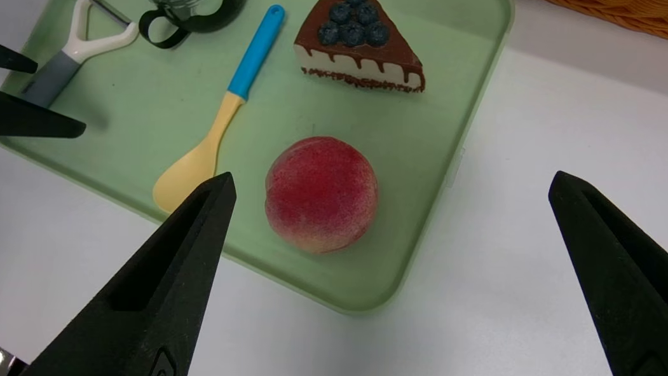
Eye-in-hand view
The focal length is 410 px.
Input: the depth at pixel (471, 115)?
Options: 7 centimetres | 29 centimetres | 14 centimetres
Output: 29 centimetres
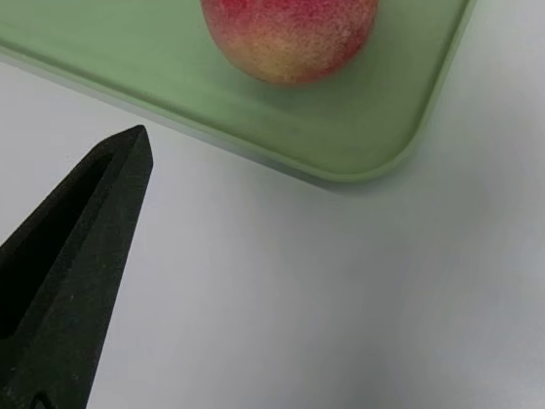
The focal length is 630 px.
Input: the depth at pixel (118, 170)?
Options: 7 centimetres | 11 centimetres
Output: 11 centimetres
